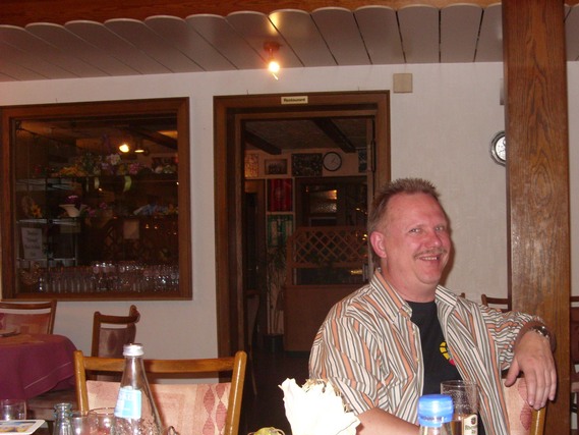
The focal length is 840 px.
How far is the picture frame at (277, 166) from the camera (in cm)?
1070.0
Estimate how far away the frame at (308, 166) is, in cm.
880.0
